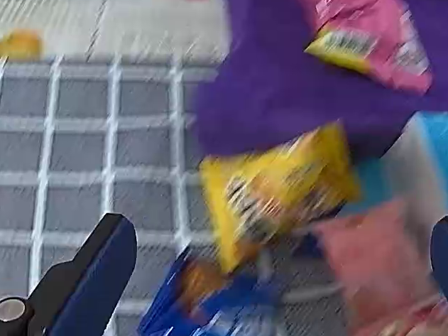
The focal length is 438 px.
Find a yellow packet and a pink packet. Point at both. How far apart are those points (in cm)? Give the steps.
Yellow packet: at (274, 186), depth ≈ 21.2 cm
Pink packet: at (391, 307), depth ≈ 20.7 cm
Offset across the image ≈ 9.0 cm
Depth offset = 21.2 - 20.7 = 0.5 cm
Straight-line distance = sqrt(offset across the image^2 + depth offset^2) = sqrt(9.0^2 + 0.5^2) = 9.0 cm
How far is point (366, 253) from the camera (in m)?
0.218
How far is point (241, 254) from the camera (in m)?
0.217
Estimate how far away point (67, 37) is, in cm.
31.3
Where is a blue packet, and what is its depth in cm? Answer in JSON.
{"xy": [214, 310], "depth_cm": 19.3}
